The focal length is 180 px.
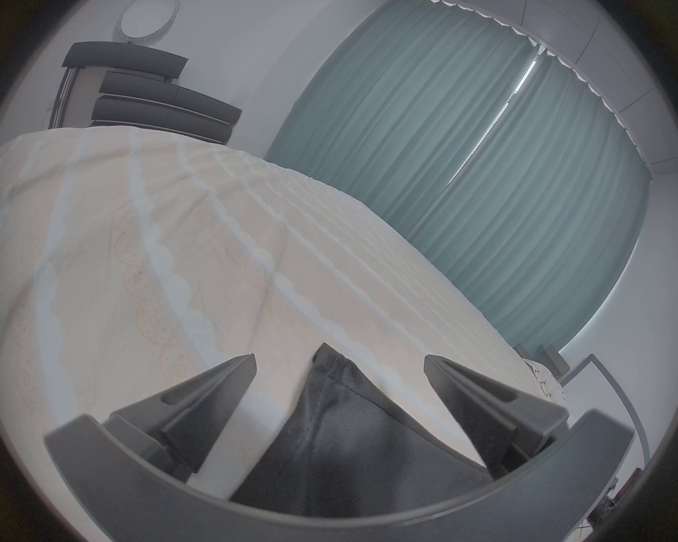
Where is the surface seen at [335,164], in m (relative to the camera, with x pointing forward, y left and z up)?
(1.413, 0.019, 0.904)

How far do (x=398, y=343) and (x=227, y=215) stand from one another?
0.219m

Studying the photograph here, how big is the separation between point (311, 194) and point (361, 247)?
0.209 meters

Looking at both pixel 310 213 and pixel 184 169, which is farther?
pixel 310 213

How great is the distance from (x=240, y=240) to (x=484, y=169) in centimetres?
149.5

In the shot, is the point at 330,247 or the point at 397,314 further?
the point at 330,247

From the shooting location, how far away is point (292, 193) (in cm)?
35.0

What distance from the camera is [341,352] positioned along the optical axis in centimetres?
12.5

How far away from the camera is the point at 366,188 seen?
4.427 feet

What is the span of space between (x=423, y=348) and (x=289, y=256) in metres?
0.186

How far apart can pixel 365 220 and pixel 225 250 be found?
553 millimetres

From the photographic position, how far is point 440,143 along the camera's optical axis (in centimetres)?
102.2

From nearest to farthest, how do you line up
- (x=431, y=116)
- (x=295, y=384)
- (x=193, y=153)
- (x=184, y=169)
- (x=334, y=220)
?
1. (x=295, y=384)
2. (x=184, y=169)
3. (x=193, y=153)
4. (x=334, y=220)
5. (x=431, y=116)

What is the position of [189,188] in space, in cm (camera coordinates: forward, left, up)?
(15.4, 16.1, 9.0)

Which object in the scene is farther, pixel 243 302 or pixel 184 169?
pixel 184 169

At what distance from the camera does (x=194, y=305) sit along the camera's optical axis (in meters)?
0.085

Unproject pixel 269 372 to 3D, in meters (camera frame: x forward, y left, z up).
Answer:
(0.085, 0.036, -0.053)

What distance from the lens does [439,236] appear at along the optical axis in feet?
3.891

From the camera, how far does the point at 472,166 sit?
0.967m

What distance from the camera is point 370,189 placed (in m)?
1.336

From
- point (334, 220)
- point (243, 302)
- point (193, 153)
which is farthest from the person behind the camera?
point (334, 220)

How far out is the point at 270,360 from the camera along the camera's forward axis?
0.299 feet

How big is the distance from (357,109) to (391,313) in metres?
1.690
